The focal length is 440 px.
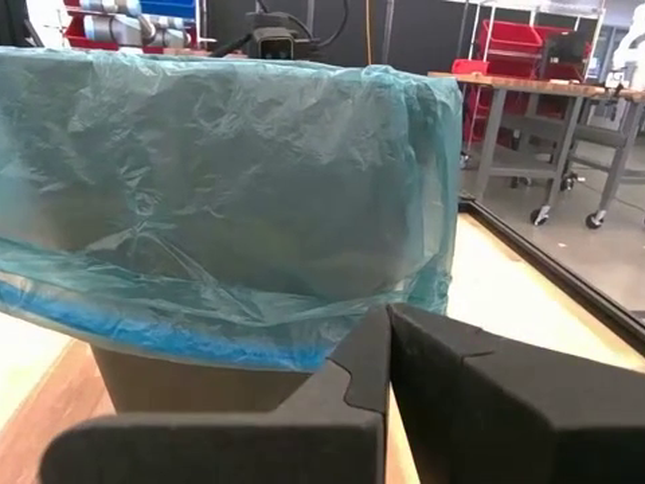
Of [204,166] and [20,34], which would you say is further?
[20,34]

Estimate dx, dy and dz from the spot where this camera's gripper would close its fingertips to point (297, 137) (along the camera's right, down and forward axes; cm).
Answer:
(-2.5, -5.7, 5.2)

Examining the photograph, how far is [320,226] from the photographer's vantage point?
0.556ft

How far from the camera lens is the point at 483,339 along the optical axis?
2.81 inches

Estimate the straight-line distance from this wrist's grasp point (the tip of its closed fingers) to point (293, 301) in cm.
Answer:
7.6

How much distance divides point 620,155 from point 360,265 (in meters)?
3.690

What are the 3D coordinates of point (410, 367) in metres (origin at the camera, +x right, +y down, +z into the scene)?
(0.015, 0.021, 0.071)

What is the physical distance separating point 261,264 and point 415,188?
0.223 feet

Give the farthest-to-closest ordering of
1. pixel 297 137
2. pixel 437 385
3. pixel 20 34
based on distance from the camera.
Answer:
pixel 20 34 → pixel 297 137 → pixel 437 385

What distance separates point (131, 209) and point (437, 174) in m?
0.120

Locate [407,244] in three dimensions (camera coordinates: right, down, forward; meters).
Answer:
(0.035, 0.001, 0.175)

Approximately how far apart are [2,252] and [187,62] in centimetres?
10.3

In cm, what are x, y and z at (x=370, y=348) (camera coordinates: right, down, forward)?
(0.9, 1.9, 7.9)

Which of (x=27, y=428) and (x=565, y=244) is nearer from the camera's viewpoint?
(x=27, y=428)

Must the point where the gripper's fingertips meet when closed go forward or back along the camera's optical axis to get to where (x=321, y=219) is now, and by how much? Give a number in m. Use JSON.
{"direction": "forward", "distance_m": 0.060}

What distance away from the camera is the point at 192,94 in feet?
0.509

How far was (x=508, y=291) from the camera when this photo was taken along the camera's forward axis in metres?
0.518

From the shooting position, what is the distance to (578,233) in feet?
10.108

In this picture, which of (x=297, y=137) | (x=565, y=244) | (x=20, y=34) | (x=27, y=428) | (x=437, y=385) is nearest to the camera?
(x=437, y=385)

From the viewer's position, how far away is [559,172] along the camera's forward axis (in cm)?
319.9

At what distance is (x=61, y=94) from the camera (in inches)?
6.12

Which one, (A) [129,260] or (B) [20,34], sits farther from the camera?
(B) [20,34]

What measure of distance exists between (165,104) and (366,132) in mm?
72

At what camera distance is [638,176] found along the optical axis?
127.11 inches

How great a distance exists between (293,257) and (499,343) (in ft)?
0.370

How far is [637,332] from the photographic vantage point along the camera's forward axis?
42.0 cm

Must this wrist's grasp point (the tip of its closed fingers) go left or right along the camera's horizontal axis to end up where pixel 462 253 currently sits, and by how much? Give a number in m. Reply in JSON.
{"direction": "right", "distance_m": 0.185}
